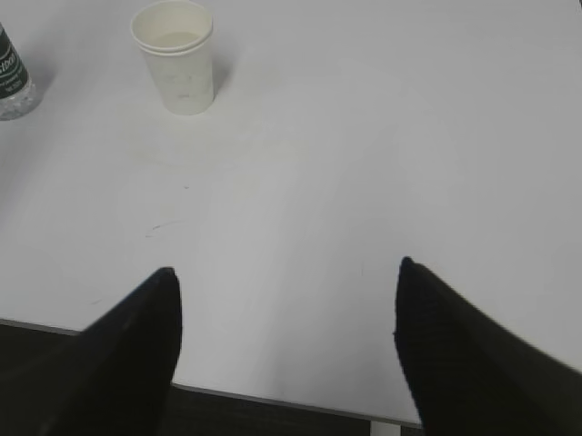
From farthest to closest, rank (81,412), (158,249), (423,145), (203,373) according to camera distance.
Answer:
1. (423,145)
2. (158,249)
3. (203,373)
4. (81,412)

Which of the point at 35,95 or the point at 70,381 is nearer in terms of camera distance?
the point at 70,381

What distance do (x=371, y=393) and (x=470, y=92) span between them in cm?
33.7

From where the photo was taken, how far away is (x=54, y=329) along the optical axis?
333mm

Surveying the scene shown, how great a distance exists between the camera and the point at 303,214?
0.39 m

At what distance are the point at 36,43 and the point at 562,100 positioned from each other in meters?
0.58

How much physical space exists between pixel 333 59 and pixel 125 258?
313mm

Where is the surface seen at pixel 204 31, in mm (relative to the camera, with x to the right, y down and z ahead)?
(-81, -156, 410)

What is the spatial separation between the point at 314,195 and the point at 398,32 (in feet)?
0.87

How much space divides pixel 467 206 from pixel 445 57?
20.7 centimetres

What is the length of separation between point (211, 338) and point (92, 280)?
0.11 m

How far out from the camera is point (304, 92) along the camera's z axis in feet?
1.57

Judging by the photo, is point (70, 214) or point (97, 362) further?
point (70, 214)

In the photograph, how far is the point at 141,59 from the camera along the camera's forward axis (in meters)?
0.50

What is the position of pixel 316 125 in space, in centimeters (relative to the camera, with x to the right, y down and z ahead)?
(2.4, -7.7, 45.4)

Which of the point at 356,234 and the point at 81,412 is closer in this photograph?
the point at 81,412

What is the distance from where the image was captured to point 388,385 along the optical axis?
0.32m

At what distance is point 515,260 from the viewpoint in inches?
14.80

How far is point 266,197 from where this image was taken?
0.40 m

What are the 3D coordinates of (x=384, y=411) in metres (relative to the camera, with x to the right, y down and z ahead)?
(0.062, 0.144, 0.308)

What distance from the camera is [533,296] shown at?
0.36 meters

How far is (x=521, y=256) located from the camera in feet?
1.24

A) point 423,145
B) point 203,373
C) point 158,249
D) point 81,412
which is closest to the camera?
point 81,412
